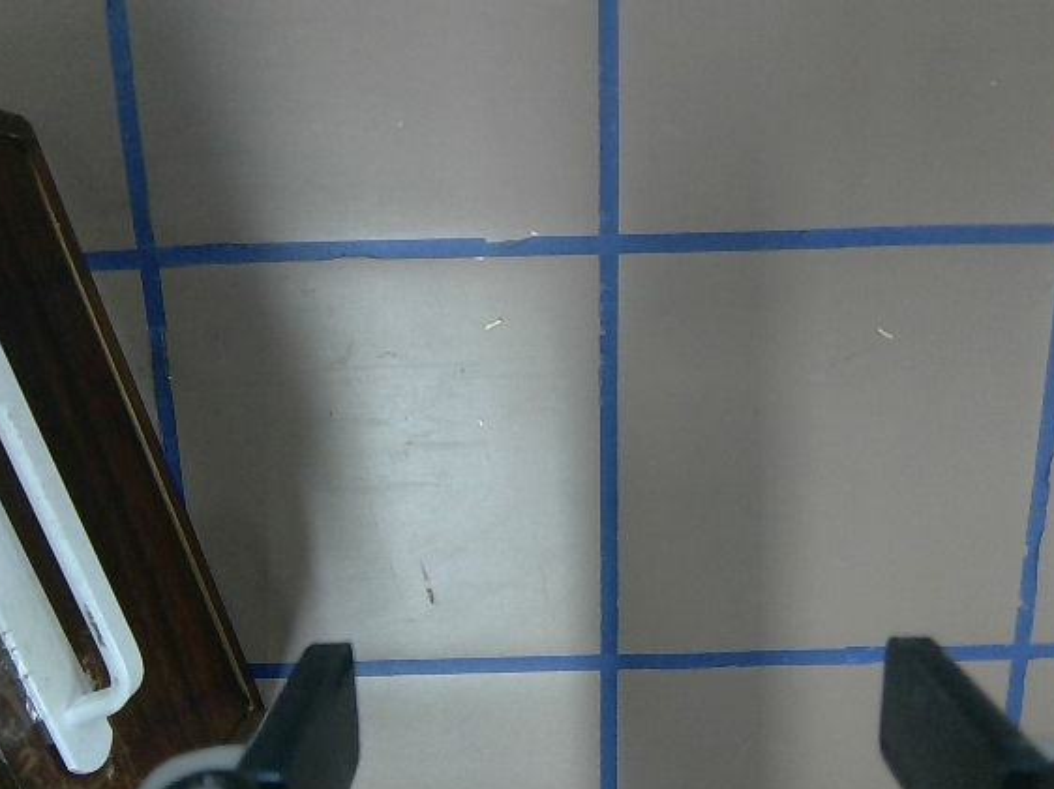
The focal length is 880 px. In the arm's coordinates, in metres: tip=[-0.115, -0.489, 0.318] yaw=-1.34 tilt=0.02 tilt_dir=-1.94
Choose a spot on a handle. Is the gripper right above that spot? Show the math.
Handle: at (72, 711)
Spot straight below the gripper: (579, 392)
Error right in the image ≈ -0.194 m
Error up in the image ≈ -0.091 m
Image right, in the arm's axes = (cos(yaw), sin(yaw)) = (cos(-1.34), sin(-1.34)) = (0.229, -0.973)
Image up, in the arm's axes = (-sin(yaw), cos(yaw)) = (0.973, 0.229)
Move = error right × image right + error up × image up = -0.194 × (0.229, -0.973) + (-0.091) × (0.973, 0.229) = (-0.133, 0.168) m
Target = tip + move = (-0.115, -0.489) + (-0.133, 0.168) = (-0.248, -0.321) m
Distance to move = √((-0.133)² + 0.168²) = 0.214 m
Lined up (within 0.02 m)? 0.214 ≥ 0.02, so no
